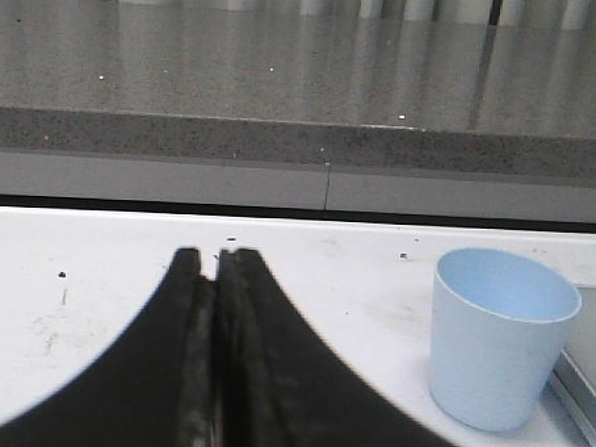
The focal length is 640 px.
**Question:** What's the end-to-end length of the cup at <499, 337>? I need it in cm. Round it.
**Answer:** 10 cm

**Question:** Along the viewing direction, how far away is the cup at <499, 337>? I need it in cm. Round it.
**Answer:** 34 cm

